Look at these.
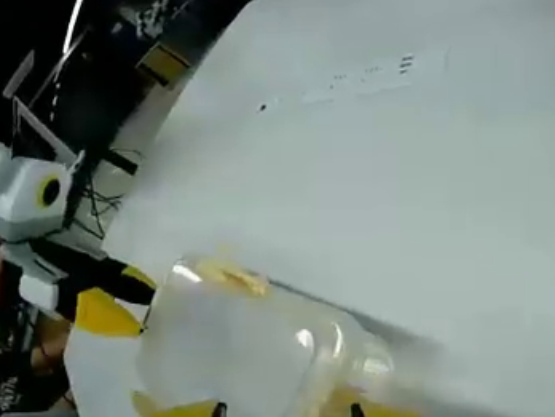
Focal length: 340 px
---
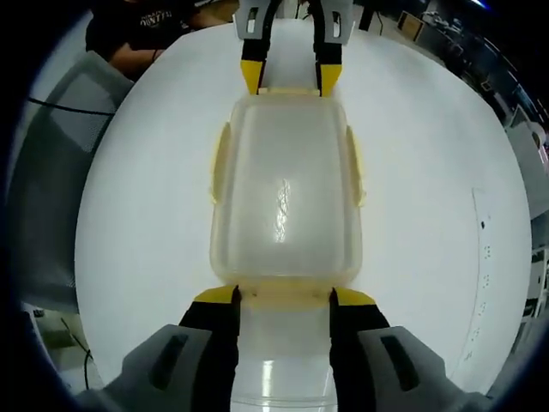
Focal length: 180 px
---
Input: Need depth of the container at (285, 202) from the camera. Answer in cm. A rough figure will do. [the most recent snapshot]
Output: 13 centimeters.
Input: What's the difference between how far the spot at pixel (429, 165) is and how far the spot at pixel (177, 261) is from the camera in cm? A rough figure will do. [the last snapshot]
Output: 2 centimeters.
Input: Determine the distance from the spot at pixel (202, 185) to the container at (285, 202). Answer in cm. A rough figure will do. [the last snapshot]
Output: 7 centimeters.
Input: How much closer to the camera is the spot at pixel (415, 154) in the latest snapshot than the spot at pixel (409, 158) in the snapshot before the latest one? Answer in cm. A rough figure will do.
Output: 9 centimeters.
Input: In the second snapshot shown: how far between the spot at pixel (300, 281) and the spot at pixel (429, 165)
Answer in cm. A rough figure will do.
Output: 19 centimeters.
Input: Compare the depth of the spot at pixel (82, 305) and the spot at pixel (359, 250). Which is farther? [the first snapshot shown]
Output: The spot at pixel (359, 250).
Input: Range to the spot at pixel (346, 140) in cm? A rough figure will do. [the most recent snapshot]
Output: 15 centimeters.
